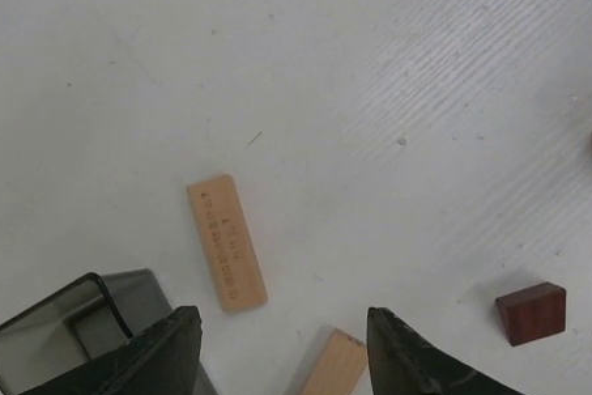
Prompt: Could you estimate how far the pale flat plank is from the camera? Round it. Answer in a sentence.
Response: It's roughly 29 cm from the lens.

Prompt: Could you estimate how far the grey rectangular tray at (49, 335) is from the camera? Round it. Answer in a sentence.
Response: It's roughly 30 cm from the lens.

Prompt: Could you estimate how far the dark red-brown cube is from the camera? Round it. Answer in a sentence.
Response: It's roughly 26 cm from the lens.

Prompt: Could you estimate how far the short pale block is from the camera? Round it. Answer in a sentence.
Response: It's roughly 29 cm from the lens.

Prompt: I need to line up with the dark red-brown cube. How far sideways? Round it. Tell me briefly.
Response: Just about 12 cm to the right.

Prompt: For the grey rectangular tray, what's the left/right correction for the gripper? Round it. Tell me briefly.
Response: Close to 14 cm to the left.

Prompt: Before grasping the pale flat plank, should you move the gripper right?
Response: Nope.

